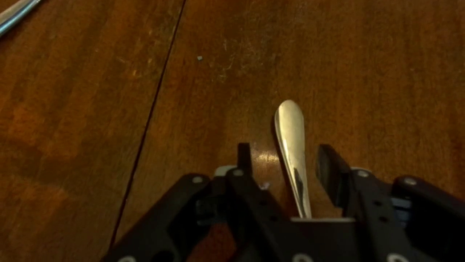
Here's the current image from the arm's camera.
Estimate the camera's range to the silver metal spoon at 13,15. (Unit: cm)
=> 20.5 cm.
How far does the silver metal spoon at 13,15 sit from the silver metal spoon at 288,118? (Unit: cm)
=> I'd say 22.5 cm.
